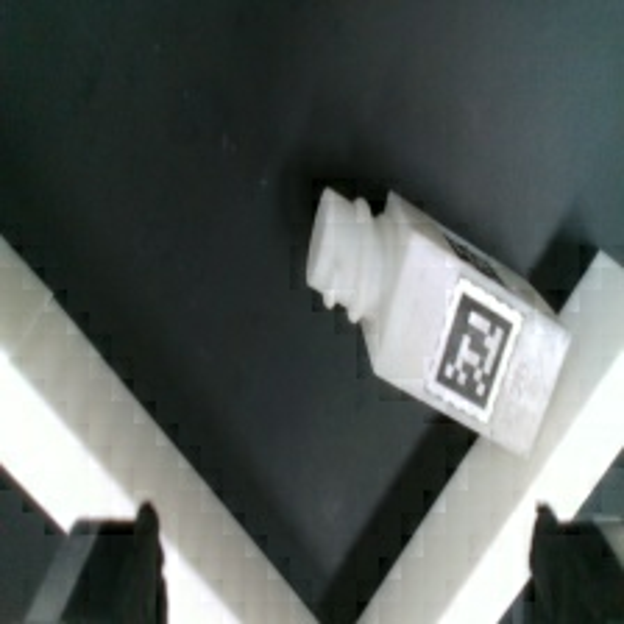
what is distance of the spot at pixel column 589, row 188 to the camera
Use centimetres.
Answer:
about 17.2 centimeters
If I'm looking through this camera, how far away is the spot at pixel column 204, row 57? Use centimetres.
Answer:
about 14.7 centimeters
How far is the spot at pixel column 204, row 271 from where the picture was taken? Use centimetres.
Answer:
about 16.1 centimeters
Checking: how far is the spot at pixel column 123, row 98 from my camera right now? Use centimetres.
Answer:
about 14.6 centimeters
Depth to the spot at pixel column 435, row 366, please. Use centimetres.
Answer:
about 14.9 centimeters
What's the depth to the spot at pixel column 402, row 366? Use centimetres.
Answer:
about 14.7 centimeters
